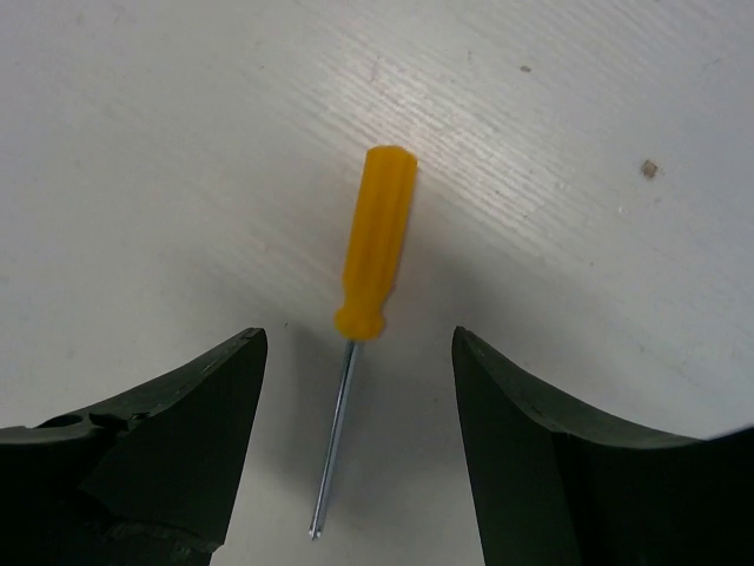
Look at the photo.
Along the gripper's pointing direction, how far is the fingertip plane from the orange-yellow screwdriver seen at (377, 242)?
0.030 meters
